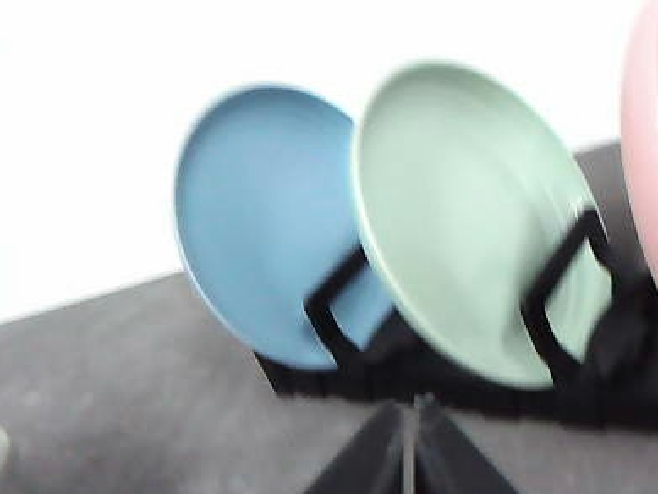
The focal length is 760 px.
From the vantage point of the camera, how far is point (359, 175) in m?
0.395

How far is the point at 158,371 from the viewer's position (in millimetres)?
682

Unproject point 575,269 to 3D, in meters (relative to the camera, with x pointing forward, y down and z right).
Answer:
(0.477, 0.015, 0.158)

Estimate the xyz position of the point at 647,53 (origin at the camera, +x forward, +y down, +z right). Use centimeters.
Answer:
(28.9, -7.6, 12.4)

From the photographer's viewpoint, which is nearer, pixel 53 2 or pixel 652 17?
pixel 652 17

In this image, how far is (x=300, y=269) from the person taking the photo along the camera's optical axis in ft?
1.815

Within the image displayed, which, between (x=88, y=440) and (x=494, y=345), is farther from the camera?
(x=88, y=440)

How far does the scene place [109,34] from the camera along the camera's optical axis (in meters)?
0.790

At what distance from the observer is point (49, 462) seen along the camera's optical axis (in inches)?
24.24

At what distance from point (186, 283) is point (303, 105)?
342 mm

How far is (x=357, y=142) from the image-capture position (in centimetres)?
40.1

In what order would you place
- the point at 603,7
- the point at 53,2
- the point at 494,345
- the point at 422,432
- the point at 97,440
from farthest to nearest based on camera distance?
the point at 53,2, the point at 603,7, the point at 97,440, the point at 494,345, the point at 422,432

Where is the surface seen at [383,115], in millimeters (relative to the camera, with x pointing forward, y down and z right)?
(433, -75, 31)

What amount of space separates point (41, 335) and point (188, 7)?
1.294 ft

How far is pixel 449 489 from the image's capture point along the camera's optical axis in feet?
0.302

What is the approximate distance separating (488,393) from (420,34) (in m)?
0.401

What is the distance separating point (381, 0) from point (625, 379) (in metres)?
0.443

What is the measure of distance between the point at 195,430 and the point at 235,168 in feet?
0.633

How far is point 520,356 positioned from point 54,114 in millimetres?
612

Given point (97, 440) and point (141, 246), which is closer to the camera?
point (97, 440)

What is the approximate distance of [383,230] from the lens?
0.396m

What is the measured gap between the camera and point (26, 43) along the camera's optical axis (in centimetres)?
81.5

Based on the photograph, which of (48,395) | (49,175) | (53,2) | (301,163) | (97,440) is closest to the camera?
(301,163)
